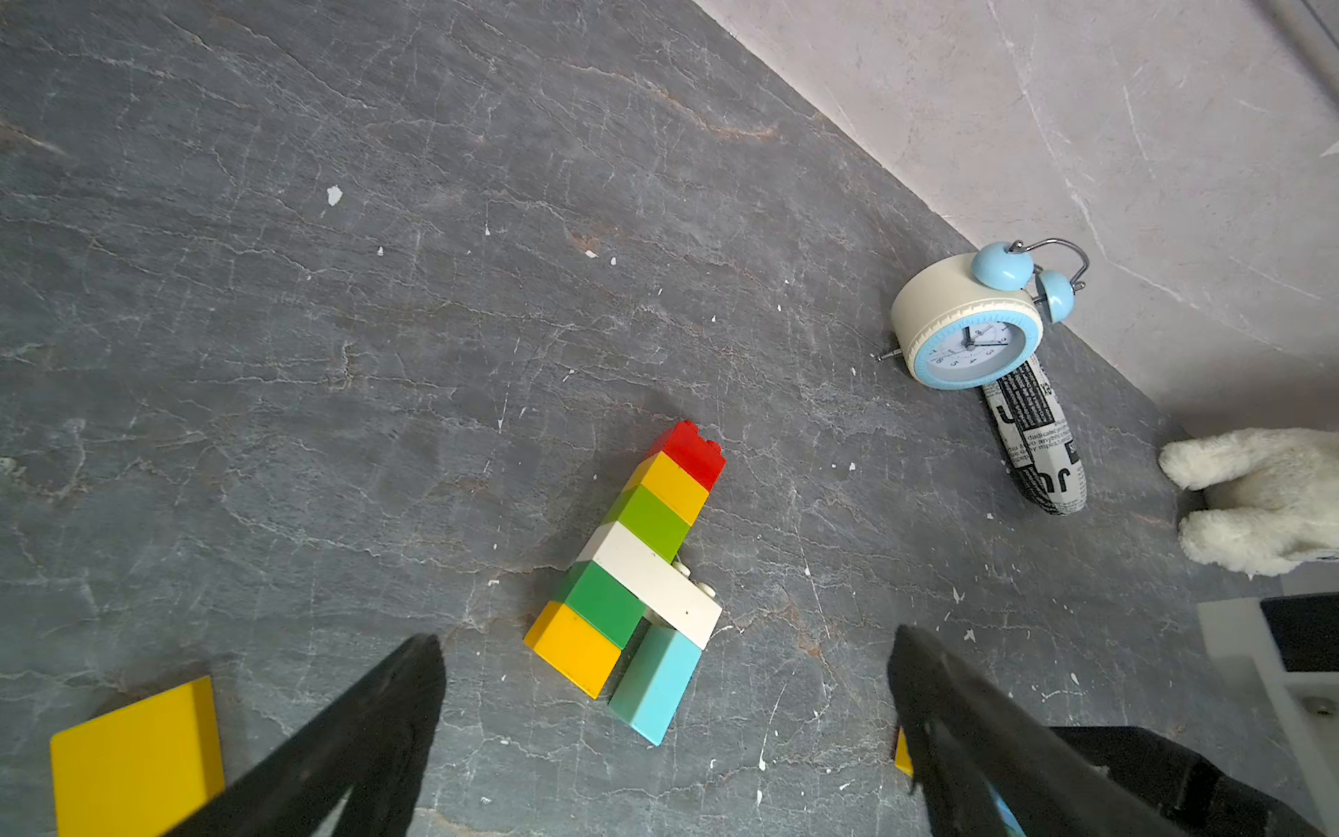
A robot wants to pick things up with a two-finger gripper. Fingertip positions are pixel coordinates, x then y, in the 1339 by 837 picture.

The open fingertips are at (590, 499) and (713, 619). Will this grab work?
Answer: Yes

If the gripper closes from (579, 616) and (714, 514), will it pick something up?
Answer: No

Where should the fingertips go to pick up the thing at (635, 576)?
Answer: [[581, 728], [684, 555]]

